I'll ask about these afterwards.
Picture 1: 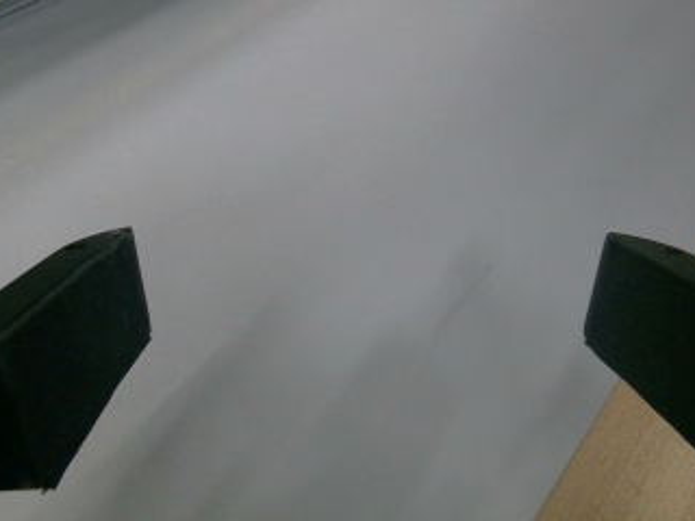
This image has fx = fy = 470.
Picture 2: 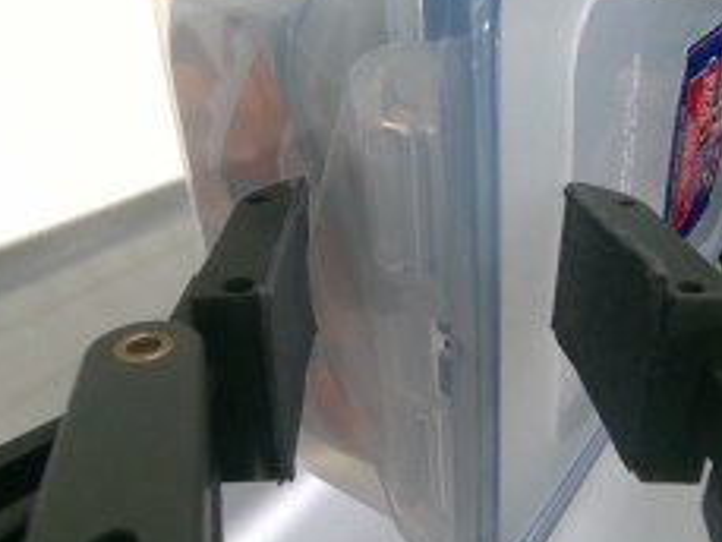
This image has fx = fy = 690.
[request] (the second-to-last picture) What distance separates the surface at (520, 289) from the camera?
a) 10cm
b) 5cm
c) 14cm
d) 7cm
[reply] c
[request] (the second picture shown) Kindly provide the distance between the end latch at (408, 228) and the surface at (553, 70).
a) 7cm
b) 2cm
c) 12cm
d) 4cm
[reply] d
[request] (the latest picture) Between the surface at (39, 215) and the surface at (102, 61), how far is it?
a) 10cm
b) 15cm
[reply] b
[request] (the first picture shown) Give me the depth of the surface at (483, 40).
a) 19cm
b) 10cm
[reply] a
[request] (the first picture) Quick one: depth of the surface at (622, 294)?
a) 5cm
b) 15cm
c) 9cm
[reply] c
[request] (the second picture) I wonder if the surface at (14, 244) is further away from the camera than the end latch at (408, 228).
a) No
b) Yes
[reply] b
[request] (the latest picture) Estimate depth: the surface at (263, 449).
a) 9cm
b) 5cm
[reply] a
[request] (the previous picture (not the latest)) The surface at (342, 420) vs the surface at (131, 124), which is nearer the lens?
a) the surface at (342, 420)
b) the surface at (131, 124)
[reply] a
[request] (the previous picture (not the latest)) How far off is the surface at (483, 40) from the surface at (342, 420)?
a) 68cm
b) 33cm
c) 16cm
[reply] c
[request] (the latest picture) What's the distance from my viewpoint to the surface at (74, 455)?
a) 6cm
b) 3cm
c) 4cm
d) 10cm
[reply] a
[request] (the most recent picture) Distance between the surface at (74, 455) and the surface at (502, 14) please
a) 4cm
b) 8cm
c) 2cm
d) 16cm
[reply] b
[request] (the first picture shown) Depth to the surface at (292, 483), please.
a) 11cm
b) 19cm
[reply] a
